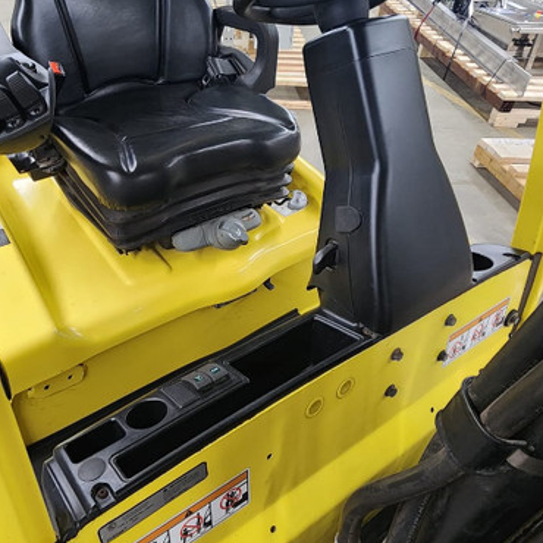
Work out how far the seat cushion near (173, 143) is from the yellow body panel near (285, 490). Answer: 61.9 cm.
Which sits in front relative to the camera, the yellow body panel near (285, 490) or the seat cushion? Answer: The yellow body panel.
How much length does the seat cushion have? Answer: 45.0 cm.
